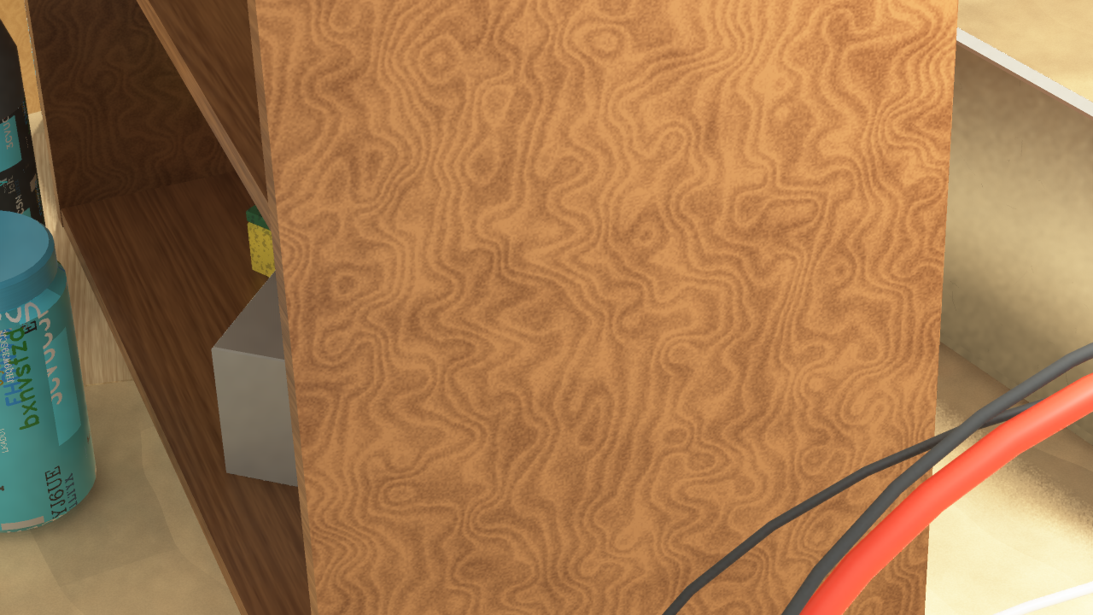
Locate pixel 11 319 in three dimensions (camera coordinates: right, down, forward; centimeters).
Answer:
(-22.2, 0.5, 112.6)

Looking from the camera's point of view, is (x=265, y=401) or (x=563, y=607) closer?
(x=563, y=607)

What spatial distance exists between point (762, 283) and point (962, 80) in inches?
8.46

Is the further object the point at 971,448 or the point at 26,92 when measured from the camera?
the point at 26,92

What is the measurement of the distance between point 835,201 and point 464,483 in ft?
0.537

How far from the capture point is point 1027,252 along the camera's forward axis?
3.815 ft

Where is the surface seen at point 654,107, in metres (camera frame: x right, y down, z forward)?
(0.036, -0.067, 0.902)

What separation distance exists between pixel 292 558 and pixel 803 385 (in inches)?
10.45

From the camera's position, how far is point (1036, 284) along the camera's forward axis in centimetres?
117.2

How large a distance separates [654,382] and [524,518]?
0.224 ft

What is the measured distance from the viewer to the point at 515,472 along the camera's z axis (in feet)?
3.151

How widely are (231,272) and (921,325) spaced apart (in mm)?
450

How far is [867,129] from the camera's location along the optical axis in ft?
3.083

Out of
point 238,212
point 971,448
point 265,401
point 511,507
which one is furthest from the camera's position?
point 238,212

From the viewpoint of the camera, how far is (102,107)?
1371mm

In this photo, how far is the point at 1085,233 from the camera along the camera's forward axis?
1112mm

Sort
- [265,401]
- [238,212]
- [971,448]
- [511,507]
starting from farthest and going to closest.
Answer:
1. [238,212]
2. [265,401]
3. [511,507]
4. [971,448]

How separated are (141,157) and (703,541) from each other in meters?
0.496

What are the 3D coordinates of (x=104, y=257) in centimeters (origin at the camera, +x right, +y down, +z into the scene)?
(-22.0, -2.5, 135.1)

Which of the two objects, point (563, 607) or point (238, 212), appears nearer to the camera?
point (563, 607)

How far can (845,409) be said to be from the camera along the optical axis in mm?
1003

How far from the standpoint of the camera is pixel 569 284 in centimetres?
92.7

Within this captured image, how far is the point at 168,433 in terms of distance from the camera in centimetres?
122.3
